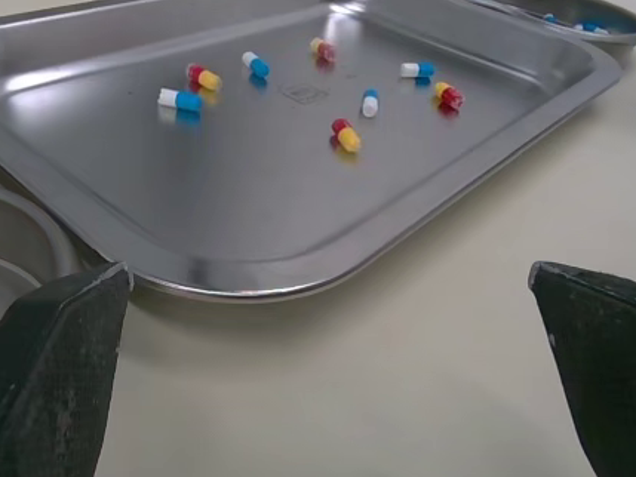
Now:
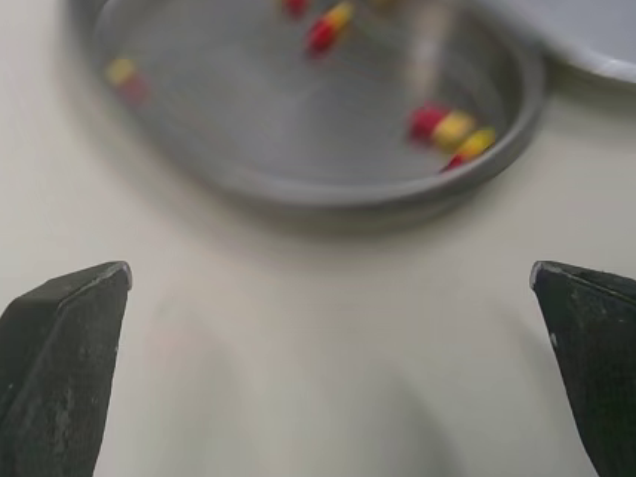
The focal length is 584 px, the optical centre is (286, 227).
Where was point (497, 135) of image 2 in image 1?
hidden
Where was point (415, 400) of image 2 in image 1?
out of view
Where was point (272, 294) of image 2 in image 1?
out of view
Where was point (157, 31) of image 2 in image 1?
out of view
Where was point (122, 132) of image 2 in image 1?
out of view
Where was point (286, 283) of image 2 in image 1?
out of view
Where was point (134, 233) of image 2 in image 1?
out of view
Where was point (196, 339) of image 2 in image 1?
out of view
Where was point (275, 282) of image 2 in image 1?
out of view
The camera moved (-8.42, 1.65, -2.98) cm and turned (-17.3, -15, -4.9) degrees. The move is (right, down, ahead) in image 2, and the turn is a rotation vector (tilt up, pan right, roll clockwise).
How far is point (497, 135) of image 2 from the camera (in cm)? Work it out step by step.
Same point in image 1: hidden, so can't triangulate
Estimated depth ≈ 17.3 cm
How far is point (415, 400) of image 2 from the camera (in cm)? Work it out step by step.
Same point in image 1: out of view, so can't triangulate
Estimated depth ≈ 13.7 cm
